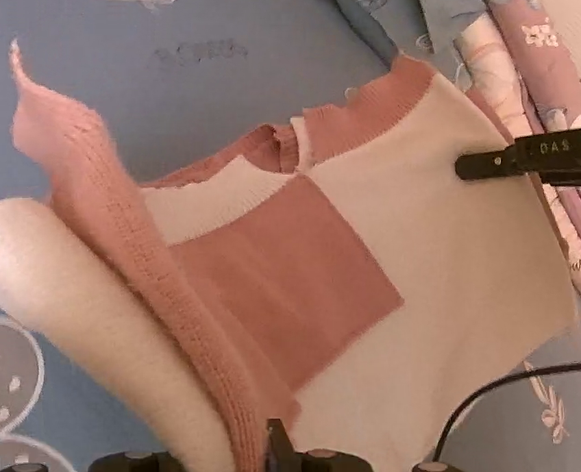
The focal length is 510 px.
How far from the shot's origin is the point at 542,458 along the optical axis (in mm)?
481

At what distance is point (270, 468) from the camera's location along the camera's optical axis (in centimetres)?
11.2

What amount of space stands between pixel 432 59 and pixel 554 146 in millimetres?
553

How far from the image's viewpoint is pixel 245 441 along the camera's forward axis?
0.369 ft

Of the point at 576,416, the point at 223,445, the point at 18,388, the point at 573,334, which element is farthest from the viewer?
the point at 573,334

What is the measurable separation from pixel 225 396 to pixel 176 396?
0.012 m

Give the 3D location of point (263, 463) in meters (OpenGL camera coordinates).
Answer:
(-0.006, -0.057, -0.119)

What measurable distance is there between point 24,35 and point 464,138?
1.168 feet

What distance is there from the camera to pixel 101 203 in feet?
0.385

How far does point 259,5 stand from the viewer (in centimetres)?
67.3

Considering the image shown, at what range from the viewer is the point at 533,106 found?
822 mm

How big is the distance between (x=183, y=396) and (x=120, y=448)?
0.149 meters

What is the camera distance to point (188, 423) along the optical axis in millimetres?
110

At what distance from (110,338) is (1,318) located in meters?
0.168

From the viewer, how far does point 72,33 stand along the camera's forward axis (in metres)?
0.402

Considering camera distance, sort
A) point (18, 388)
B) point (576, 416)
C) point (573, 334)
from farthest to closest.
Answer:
point (573, 334) > point (576, 416) > point (18, 388)

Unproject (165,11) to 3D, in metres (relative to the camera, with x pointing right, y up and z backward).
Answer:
(-0.130, 0.252, -0.516)

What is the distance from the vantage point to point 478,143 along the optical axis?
0.343 metres

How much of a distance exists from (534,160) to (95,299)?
29.1cm

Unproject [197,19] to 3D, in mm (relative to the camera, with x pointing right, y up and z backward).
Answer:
(-99, 252, -545)

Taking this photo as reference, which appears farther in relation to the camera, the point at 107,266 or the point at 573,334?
the point at 573,334

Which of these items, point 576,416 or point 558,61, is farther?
point 558,61
